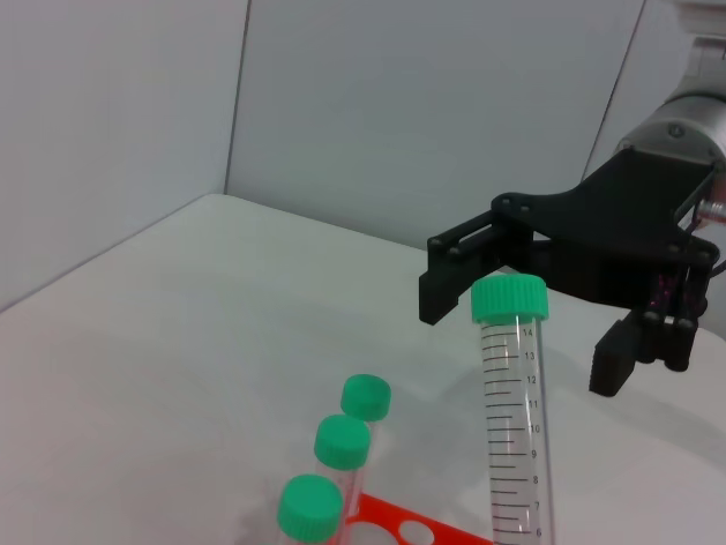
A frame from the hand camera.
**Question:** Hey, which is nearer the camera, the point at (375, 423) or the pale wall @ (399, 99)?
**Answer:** point at (375, 423)

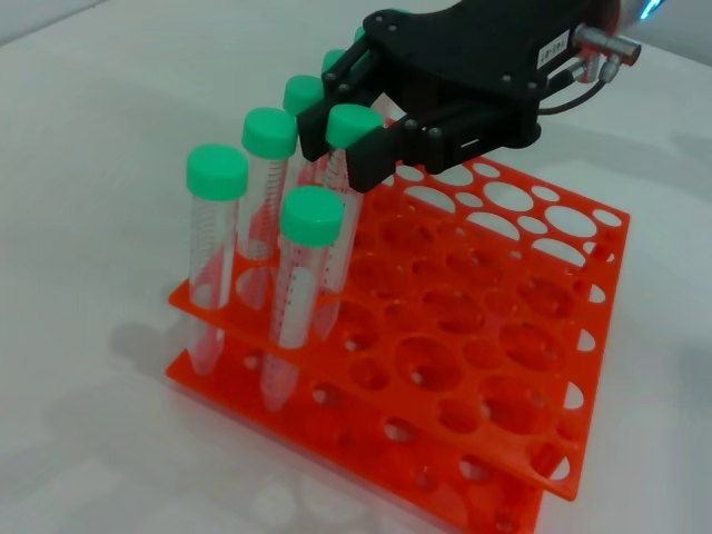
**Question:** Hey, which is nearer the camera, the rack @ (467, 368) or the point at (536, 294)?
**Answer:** rack @ (467, 368)

